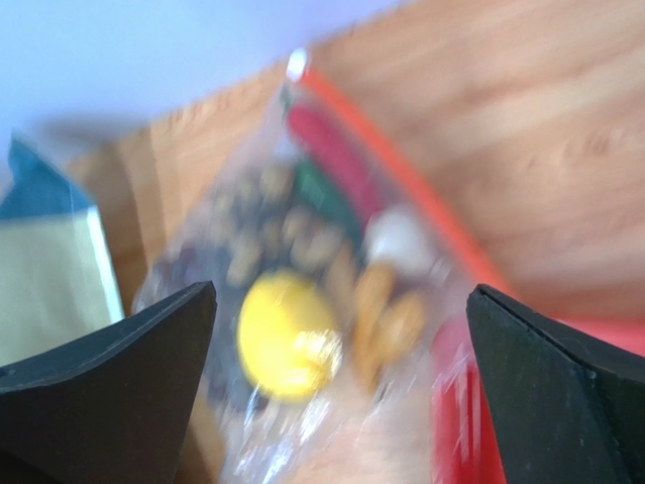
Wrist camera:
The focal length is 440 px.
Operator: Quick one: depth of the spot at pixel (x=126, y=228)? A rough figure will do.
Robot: ~44 cm
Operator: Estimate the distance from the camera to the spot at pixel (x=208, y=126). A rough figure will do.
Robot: ~40 cm
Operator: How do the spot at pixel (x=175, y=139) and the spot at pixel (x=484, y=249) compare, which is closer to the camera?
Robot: the spot at pixel (x=484, y=249)
